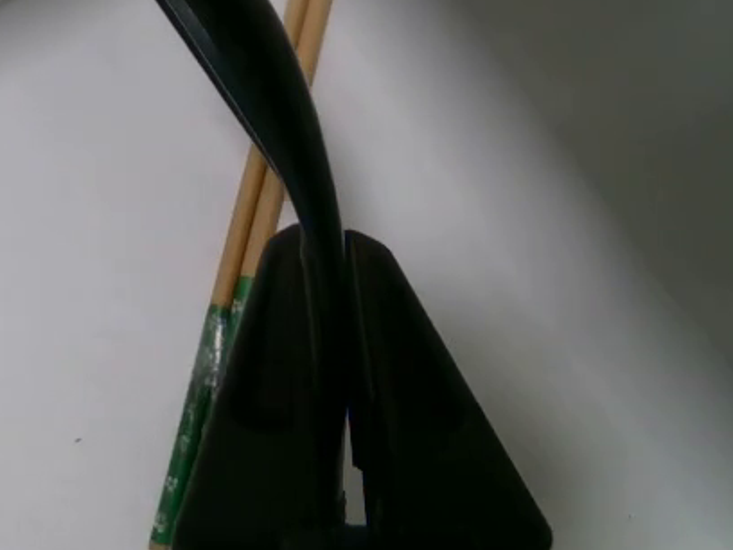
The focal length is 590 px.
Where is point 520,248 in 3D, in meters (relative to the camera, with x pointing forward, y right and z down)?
(0.198, 0.048, -0.009)

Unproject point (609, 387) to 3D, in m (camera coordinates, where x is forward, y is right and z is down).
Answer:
(0.196, 0.074, 0.035)

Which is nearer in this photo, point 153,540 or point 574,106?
point 153,540

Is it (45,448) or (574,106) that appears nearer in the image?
(45,448)

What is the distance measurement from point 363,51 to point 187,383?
0.406 ft

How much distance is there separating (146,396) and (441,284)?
9.8 centimetres

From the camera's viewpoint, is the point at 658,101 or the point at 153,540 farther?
the point at 658,101

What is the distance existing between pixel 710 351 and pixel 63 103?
22.1 cm

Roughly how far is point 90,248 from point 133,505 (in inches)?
3.11

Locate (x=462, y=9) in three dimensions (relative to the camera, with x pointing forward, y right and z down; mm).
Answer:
(208, 32, -92)

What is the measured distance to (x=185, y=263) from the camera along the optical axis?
17.9 cm

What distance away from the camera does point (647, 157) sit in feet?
0.687

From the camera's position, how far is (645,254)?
204 mm

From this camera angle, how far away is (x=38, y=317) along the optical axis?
0.555ft

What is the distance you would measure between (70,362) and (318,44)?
0.130 metres

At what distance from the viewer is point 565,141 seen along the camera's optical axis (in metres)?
0.206

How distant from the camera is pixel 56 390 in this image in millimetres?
168

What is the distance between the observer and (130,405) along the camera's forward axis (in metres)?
0.171

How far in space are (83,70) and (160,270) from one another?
72 mm

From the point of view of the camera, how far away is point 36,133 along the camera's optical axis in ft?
0.576

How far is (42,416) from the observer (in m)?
0.166
